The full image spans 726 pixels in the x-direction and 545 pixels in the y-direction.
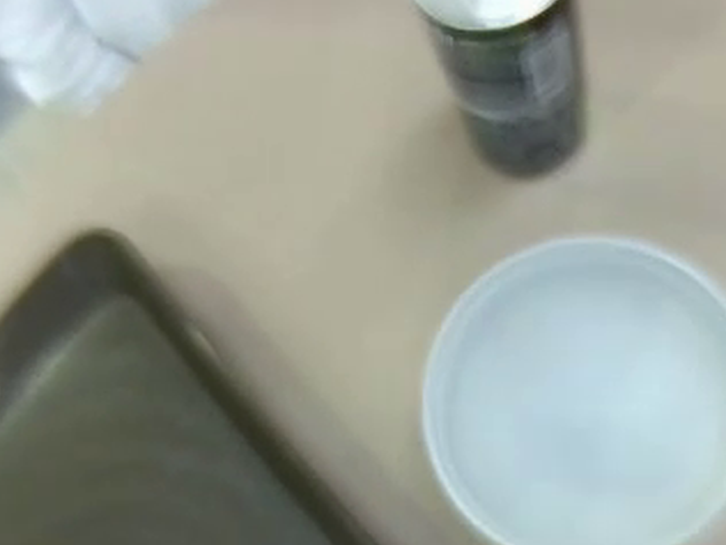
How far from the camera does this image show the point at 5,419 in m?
0.34

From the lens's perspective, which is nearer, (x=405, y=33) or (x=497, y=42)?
(x=497, y=42)

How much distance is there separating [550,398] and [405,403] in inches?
2.25

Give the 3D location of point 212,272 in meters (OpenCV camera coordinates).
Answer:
(-0.065, -0.001, 0.354)

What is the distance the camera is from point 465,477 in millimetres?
296

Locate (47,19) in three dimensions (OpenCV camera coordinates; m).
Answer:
(-0.167, -0.135, 0.407)

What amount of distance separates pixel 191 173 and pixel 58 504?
0.15m

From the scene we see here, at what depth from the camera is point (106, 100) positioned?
392 mm

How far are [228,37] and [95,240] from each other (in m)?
0.12

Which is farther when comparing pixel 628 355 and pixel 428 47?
pixel 428 47

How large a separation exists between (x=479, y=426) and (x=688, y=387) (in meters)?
0.08

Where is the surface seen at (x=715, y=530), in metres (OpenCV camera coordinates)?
(0.135, 0.097, 0.288)

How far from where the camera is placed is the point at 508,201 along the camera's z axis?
0.34 meters

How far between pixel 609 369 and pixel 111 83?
0.27m

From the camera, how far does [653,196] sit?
33.4 cm

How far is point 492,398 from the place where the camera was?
0.30 metres

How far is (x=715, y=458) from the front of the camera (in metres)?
0.29

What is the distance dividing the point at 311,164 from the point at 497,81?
4.34 inches

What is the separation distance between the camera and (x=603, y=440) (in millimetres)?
295

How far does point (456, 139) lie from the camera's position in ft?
1.17
